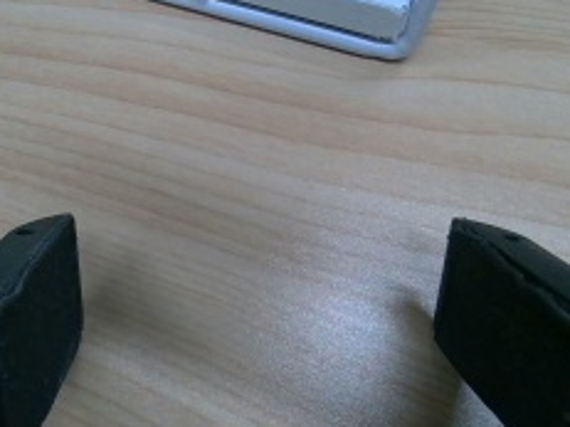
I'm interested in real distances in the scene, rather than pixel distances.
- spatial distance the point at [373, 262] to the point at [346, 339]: 0.018 m
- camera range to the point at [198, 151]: 0.123 m
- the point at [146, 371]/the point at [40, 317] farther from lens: the point at [146, 371]
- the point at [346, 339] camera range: 0.105 m
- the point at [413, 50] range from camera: 0.147 m
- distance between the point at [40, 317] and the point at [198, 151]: 0.061 m
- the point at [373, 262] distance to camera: 0.114 m
